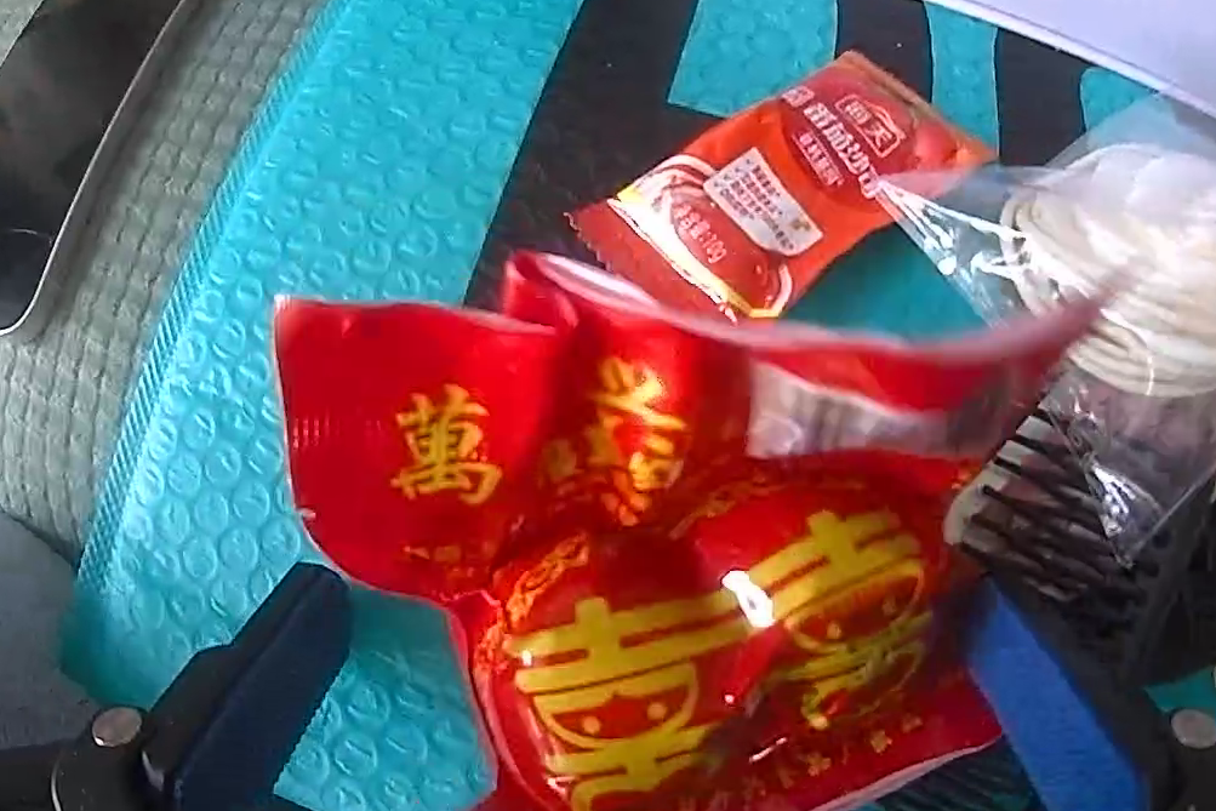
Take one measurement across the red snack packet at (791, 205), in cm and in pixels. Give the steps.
True size ~ 3.5 cm
Edge pixels: (734, 114), (829, 265)
Size in pixels = sqrt((829 - 734)**2 + (265 - 114)**2) = 178 px
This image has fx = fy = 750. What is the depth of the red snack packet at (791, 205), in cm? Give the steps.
Distance from the camera = focal length * true size / size in pixels = 750 * 3.5 / 178 = 14.7 cm
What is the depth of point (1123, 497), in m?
0.12
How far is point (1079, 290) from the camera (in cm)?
12.5
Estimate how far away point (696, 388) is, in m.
0.09
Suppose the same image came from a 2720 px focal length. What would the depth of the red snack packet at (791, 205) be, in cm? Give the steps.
Distance from the camera = focal length * true size / size in pixels = 2720 * 3.5 / 178 = 53.5 cm
